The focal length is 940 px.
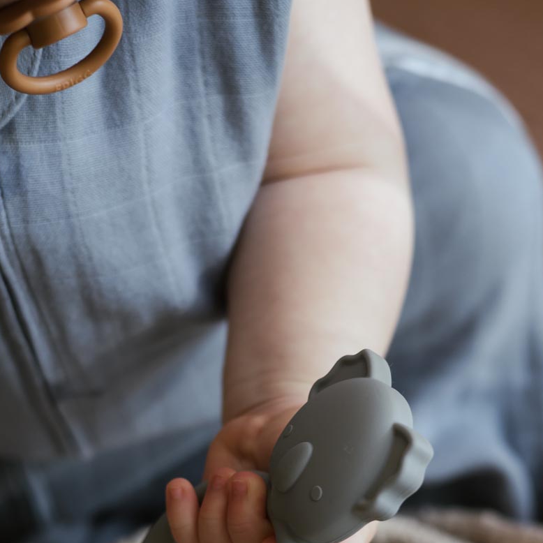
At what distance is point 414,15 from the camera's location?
89cm

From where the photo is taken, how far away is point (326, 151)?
44 cm

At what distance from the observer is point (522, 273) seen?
0.60 meters

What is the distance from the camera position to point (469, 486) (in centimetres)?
63

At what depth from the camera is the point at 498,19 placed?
2.91ft

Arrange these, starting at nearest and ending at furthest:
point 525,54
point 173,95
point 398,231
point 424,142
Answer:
point 173,95
point 398,231
point 424,142
point 525,54

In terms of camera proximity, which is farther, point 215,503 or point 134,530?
point 134,530

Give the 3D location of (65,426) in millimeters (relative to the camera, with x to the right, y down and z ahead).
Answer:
(-105, 79, 475)

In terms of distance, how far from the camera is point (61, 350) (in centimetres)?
43

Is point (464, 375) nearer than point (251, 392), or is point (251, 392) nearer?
point (251, 392)

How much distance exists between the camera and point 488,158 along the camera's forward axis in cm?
58

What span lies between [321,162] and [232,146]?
0.06 m

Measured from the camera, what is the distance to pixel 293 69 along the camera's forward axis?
1.38 feet

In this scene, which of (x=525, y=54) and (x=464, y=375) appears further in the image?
(x=525, y=54)

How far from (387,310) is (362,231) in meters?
0.04

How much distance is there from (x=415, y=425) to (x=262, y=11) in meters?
0.30

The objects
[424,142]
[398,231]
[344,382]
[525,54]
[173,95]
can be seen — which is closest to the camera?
[344,382]

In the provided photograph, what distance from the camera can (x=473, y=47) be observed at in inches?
34.5

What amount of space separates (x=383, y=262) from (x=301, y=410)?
15 cm

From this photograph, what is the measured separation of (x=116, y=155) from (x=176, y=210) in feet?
0.16

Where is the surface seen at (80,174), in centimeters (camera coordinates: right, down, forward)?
(-7, -4, 37)

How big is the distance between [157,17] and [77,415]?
8.4 inches

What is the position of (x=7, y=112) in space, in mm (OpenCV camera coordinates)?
(-95, -57, 335)
